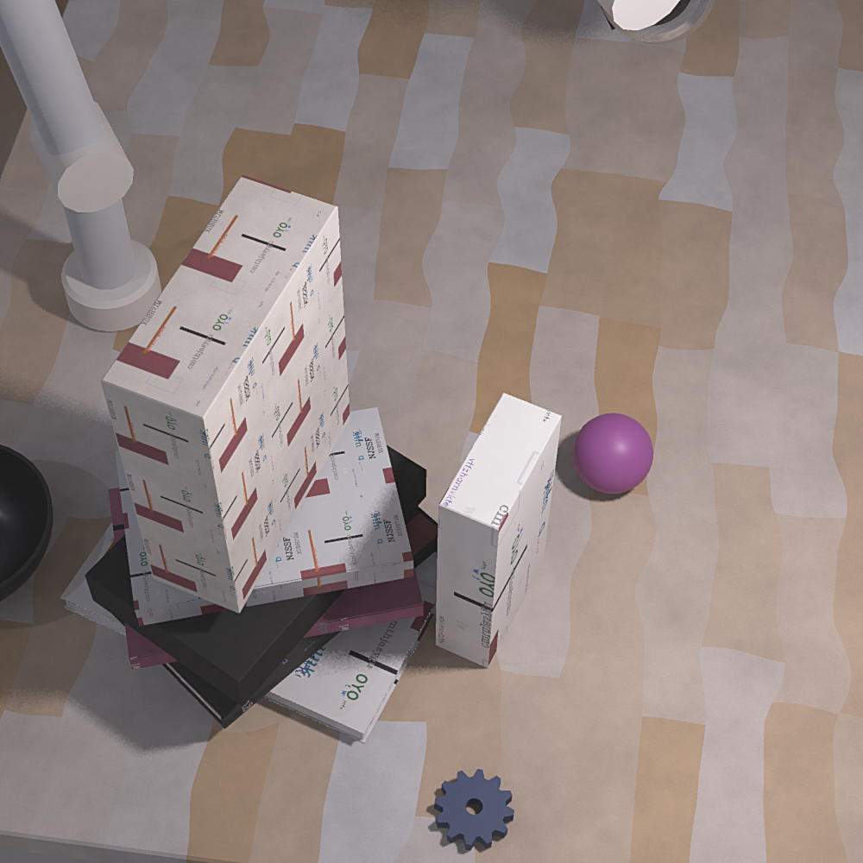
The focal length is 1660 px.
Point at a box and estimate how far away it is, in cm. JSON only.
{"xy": [234, 391], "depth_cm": 86.6}
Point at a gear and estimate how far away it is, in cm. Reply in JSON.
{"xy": [469, 822], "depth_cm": 103.1}
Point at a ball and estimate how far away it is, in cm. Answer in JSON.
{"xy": [613, 453], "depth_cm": 113.7}
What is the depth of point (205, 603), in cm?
102.1
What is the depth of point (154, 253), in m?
1.304
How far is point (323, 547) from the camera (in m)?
1.035
